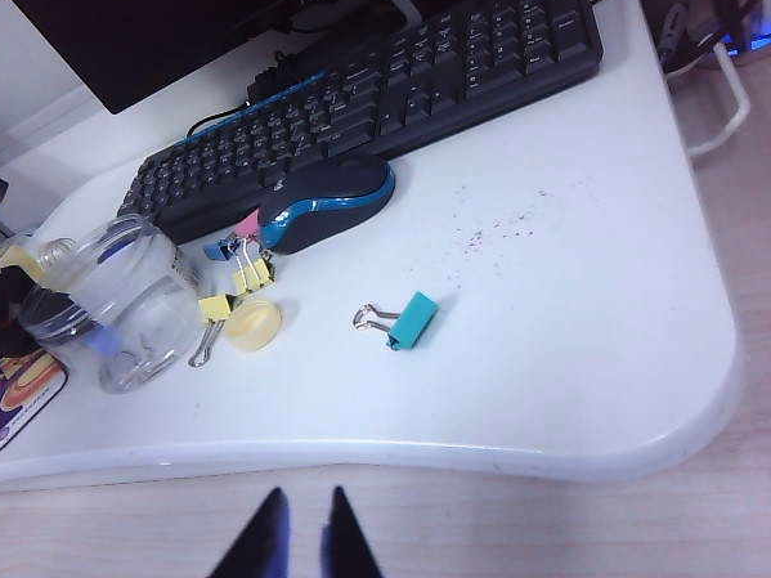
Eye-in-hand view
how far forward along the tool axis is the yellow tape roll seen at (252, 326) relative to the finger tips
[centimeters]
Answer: 20.2 centimeters or so.
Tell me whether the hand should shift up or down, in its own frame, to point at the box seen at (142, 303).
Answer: The gripper should go down.
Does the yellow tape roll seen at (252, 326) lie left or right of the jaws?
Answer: Left!
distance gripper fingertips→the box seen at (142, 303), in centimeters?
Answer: I estimate 29.0 centimeters.
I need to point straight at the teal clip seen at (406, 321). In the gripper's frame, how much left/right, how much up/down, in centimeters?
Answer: It's 2.4 centimeters right and 7.7 centimeters down.
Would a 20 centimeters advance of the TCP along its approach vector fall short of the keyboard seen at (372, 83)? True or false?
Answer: true
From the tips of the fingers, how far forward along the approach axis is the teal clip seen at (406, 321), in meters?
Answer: Approx. 0.150 meters.
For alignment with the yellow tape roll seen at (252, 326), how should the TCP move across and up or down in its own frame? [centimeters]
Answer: Go 6.0 centimeters left and 12.1 centimeters down.
